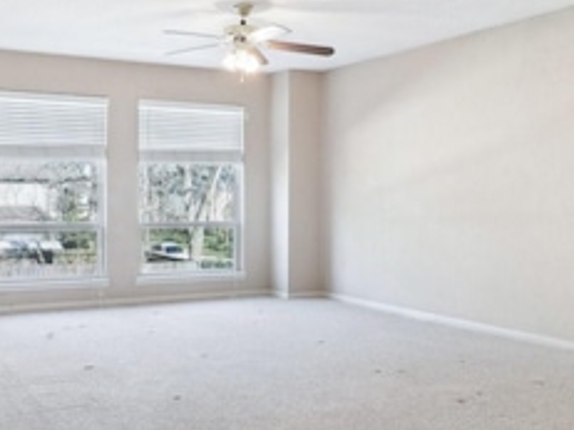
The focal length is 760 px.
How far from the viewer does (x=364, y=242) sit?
775 centimetres

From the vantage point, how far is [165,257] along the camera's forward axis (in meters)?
7.91

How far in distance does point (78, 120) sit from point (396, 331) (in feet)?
11.9

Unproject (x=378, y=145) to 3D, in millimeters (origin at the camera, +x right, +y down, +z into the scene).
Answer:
(878, -681, 7516)

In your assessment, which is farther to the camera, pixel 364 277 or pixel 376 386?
pixel 364 277

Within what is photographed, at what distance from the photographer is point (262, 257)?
8.41 metres

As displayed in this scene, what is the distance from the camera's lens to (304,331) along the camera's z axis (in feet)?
20.4

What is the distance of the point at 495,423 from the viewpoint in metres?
3.86

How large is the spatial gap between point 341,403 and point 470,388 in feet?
2.78

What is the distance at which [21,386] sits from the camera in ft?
14.3

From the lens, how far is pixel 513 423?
3.87 m

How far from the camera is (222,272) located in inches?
324

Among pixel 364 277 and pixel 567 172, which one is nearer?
pixel 567 172

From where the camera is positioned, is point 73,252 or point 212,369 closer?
point 212,369

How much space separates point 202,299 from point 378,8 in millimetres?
3661

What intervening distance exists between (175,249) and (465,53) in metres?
3.51

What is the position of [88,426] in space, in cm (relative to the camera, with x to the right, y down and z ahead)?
(-97, 103, 364)

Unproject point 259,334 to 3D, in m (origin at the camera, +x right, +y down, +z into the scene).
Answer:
(-0.23, 0.95, 6.06)

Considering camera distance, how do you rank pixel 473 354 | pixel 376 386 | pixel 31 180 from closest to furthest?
1. pixel 376 386
2. pixel 473 354
3. pixel 31 180

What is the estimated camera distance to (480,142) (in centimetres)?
642

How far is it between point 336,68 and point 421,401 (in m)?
4.59

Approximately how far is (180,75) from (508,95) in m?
3.30

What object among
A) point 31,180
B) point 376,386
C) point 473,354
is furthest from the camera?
point 31,180
